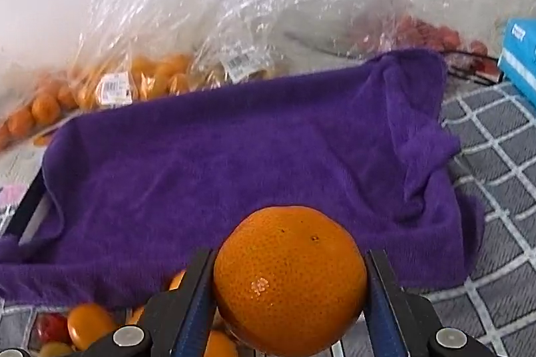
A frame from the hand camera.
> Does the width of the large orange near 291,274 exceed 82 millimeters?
no
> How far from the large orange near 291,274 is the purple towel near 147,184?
271 millimeters
